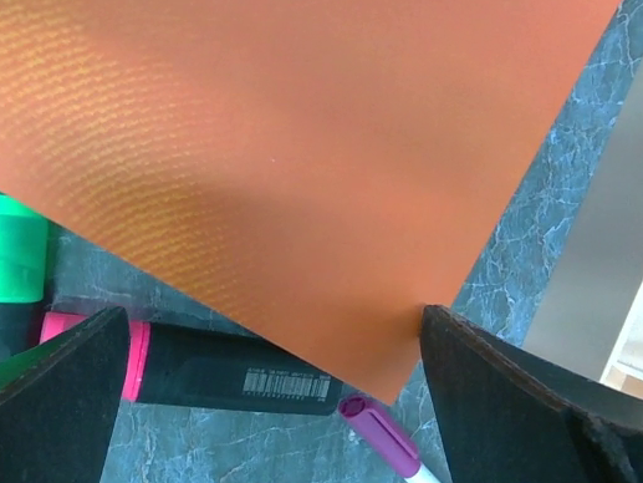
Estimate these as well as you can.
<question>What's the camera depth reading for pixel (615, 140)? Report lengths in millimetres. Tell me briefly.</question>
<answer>Pixel (615, 140) lies at roughly 234 millimeters from the camera.</answer>
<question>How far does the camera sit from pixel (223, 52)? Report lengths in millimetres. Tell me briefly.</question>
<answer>The distance between the lens and pixel (223, 52) is 129 millimeters.</answer>
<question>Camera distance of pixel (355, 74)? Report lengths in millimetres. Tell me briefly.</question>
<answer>Pixel (355, 74) sits 139 millimeters from the camera.</answer>
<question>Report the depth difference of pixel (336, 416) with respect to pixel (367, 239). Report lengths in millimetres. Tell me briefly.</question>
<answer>From the camera, pixel (336, 416) is more distant than pixel (367, 239) by 69 millimeters.</answer>
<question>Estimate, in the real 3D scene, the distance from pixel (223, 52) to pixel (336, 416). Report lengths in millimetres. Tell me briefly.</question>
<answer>The estimated distance from pixel (336, 416) to pixel (223, 52) is 146 millimeters.</answer>
